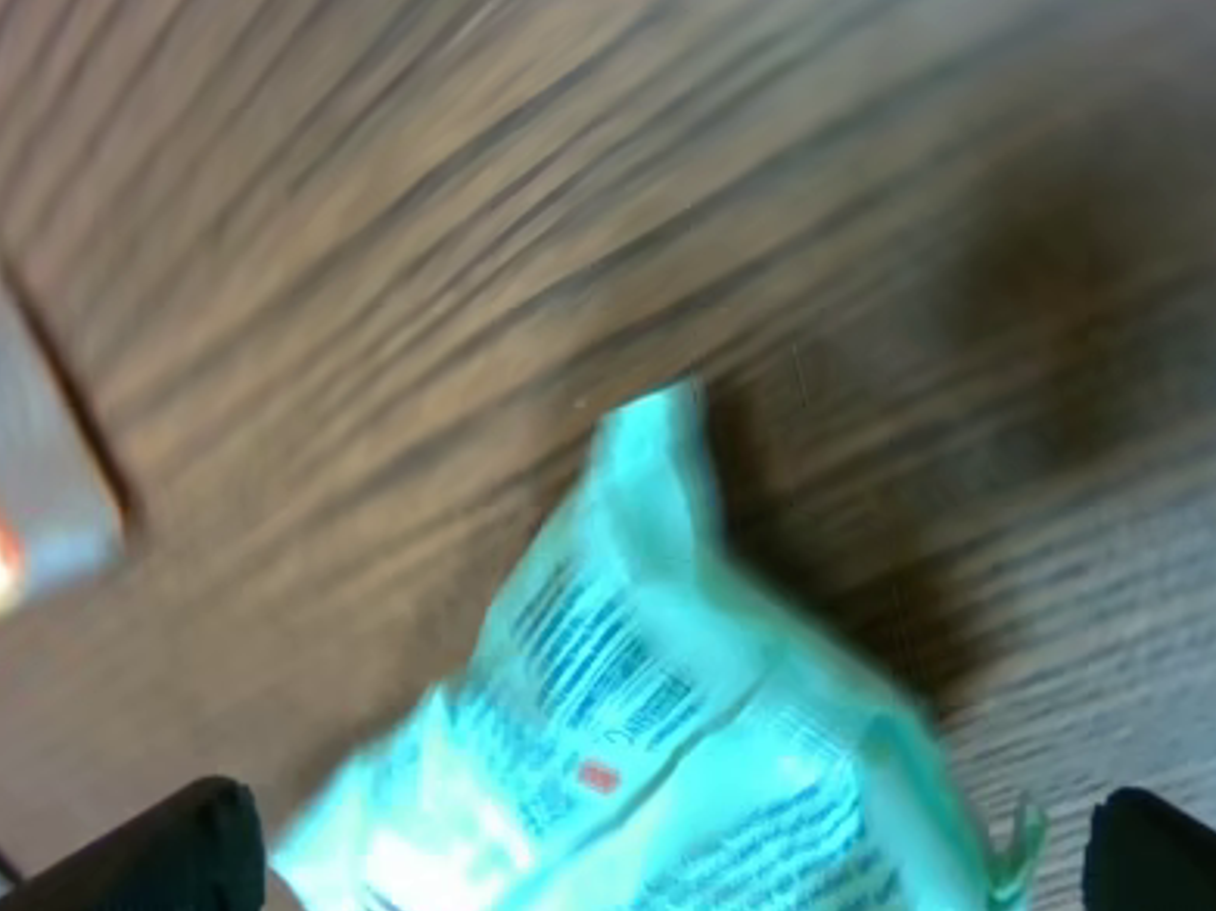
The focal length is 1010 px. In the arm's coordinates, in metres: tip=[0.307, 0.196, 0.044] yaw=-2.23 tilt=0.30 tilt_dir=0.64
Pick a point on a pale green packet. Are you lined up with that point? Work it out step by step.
Pale green packet: pixel (651, 837)
Going straight down, the gripper lands at: (748, 679)
Gap right in the image ≈ -0.012 m
Gap up in the image ≈ -0.026 m
Image right, in the arm's axes = (cos(yaw), sin(yaw)) = (cos(-2.23), sin(-2.23)) = (-0.612, -0.790)
Image up, in the arm's axes = (-sin(yaw), cos(yaw)) = (0.790, -0.612)
Move = gap right · image right + gap up · image up = -0.012 · (-0.612, -0.790) + (-0.026) · (0.790, -0.612) = (-0.013, 0.025) m
New position = tip + move = (0.307, 0.196) + (-0.013, 0.025) = (0.294, 0.221) m
Length of the move = √((-0.013)² + 0.025²) = 0.028 m
Lined up (within 0.02 m)? 0.028 ≥ 0.02, so no
